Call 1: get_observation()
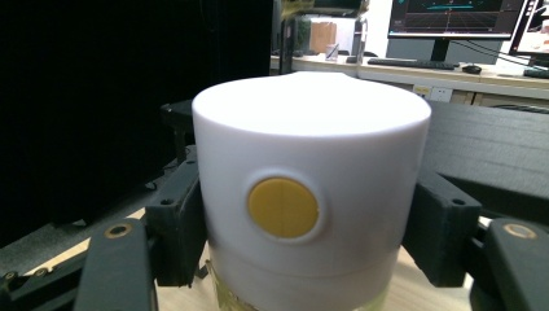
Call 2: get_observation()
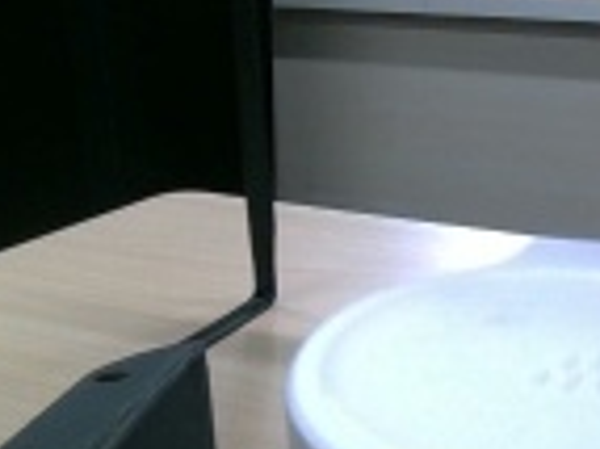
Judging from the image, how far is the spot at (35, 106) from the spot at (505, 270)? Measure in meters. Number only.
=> 1.52
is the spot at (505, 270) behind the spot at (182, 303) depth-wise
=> Nope.
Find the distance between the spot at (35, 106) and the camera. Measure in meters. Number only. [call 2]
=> 1.57
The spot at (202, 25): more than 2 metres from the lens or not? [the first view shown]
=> Nope.
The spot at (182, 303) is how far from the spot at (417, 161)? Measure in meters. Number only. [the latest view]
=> 1.27
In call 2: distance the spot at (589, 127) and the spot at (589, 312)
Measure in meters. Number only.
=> 1.49
